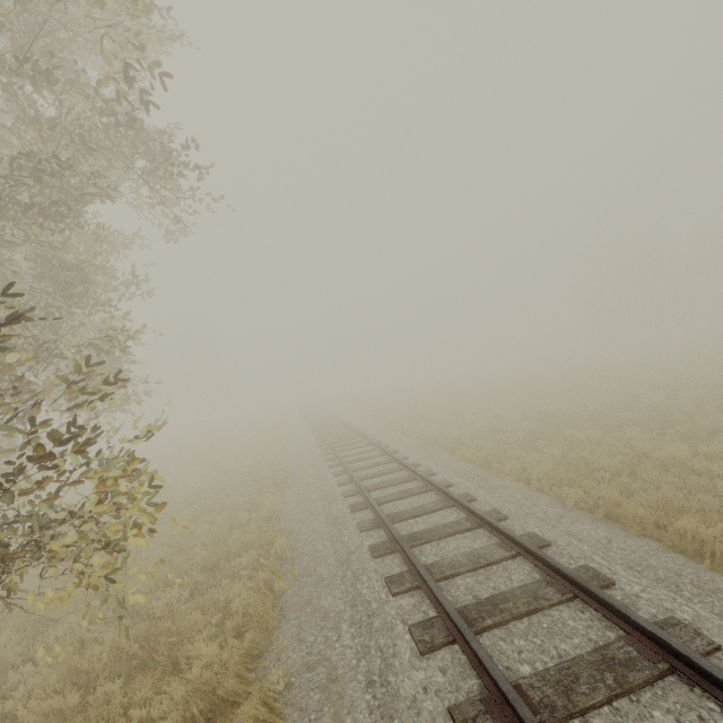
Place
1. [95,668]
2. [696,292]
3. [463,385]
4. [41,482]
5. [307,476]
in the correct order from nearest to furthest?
[41,482]
[95,668]
[307,476]
[463,385]
[696,292]

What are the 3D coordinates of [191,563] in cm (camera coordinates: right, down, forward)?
(-382, 453, 812)

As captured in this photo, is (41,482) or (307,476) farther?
(307,476)

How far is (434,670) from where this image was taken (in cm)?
361

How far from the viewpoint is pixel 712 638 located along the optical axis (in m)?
3.40

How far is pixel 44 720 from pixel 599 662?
6099 millimetres

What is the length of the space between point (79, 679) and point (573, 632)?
6.44 metres

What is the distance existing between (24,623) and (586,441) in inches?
547

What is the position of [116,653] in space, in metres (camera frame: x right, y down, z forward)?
(-3.55, 4.24, 5.25)

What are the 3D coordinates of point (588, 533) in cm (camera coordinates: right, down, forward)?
(362, 276, 579)

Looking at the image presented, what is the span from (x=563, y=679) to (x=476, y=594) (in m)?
1.46

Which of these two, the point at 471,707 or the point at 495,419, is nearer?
the point at 471,707

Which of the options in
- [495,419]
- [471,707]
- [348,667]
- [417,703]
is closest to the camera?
[471,707]

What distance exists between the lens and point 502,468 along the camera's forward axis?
9.45 m

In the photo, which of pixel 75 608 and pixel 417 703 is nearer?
pixel 417 703

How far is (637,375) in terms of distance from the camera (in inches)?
843

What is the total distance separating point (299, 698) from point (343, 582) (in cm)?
193

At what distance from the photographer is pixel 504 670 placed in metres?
3.46

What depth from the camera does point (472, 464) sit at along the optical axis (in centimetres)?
1073

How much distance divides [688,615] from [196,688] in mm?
5523
